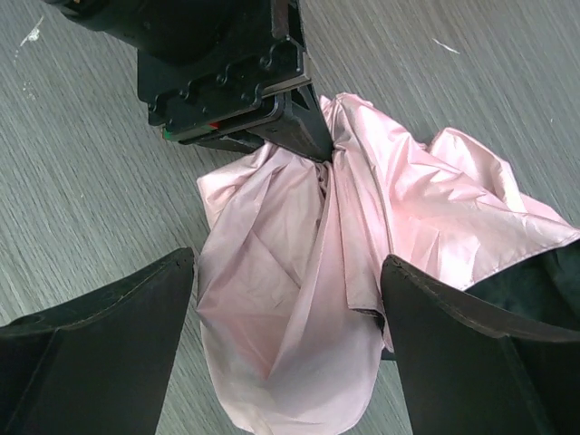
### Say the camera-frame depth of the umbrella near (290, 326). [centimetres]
14.6 centimetres

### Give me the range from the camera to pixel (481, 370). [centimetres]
7.1 centimetres

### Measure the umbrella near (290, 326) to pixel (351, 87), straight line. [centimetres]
18.6 centimetres

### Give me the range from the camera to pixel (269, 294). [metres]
0.162 metres

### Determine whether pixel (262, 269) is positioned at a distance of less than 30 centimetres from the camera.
yes

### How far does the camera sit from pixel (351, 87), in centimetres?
26.0 centimetres

